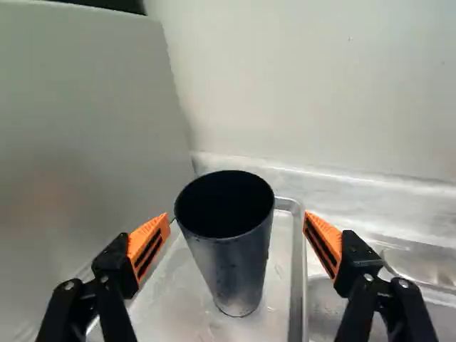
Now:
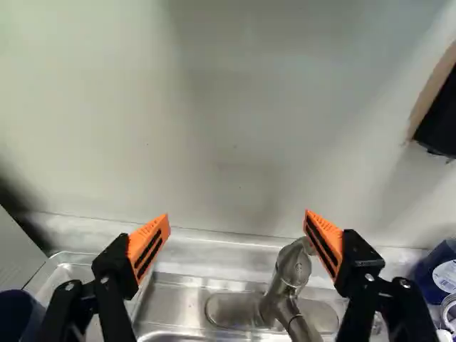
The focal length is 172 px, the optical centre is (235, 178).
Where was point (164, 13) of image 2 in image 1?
out of view
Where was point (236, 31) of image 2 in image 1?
out of view
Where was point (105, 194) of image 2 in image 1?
[266, 123]
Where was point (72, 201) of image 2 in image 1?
[227, 135]
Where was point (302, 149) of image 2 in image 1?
out of view
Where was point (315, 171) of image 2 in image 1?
out of view
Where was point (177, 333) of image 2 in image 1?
hidden
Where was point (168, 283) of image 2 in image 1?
hidden
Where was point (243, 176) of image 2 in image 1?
out of view
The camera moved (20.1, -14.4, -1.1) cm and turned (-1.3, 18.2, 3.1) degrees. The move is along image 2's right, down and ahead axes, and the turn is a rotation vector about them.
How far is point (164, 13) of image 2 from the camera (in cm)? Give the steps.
Match in image 1: out of view, so can't triangulate
Estimated depth: about 17.6 cm
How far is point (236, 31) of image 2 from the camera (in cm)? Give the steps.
Match in image 1: out of view, so can't triangulate
Estimated depth: about 18.2 cm
